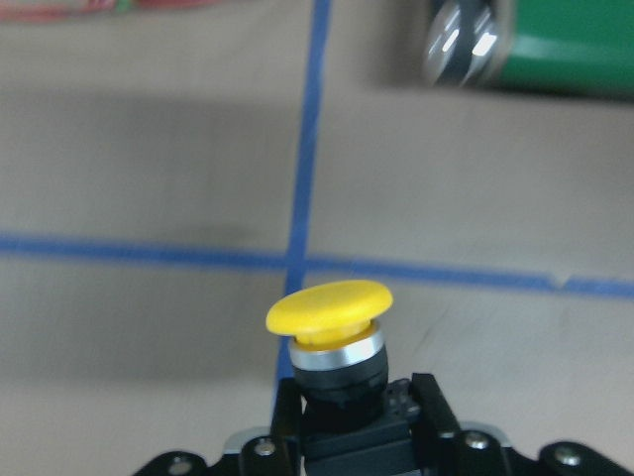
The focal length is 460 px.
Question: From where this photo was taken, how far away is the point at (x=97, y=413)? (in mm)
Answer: 244 millimetres

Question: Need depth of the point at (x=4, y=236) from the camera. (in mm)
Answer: 239 millimetres

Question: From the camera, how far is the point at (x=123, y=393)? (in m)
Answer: 0.246 metres

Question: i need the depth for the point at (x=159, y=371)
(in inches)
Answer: 9.8 inches

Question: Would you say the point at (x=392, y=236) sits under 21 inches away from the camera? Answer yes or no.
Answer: yes

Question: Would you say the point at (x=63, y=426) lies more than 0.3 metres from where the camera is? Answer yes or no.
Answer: no

